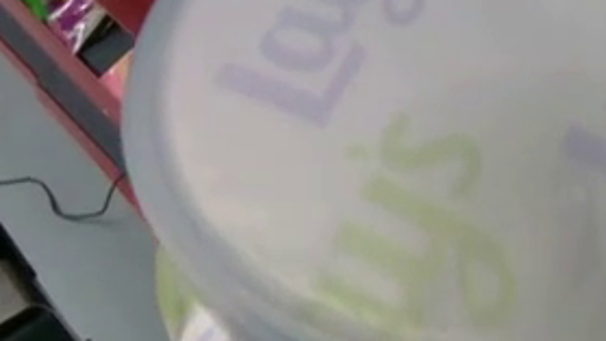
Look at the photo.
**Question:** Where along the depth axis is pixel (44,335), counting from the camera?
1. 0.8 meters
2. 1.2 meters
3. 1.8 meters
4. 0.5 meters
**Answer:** 4. 0.5 meters

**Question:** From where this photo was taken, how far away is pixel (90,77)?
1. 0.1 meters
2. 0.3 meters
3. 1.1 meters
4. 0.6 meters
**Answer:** 3. 1.1 meters

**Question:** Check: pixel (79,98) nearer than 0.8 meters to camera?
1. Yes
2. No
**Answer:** 2. No

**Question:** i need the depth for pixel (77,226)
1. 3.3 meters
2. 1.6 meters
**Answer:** 2. 1.6 meters

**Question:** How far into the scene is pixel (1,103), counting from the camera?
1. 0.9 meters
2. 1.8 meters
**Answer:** 2. 1.8 meters

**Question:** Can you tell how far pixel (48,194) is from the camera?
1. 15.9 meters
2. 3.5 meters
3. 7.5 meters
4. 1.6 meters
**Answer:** 4. 1.6 meters

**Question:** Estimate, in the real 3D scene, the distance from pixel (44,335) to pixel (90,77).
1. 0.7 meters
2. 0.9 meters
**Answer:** 1. 0.7 meters

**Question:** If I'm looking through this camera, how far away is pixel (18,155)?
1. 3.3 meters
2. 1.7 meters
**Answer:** 2. 1.7 meters

